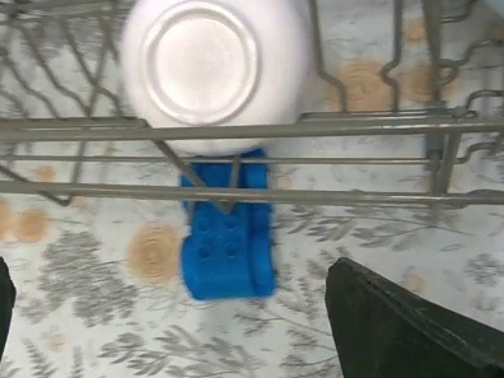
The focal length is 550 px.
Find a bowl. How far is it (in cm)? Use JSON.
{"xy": [215, 40], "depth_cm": 26.5}
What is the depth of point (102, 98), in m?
0.430
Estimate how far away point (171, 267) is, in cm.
36.8
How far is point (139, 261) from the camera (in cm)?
37.8
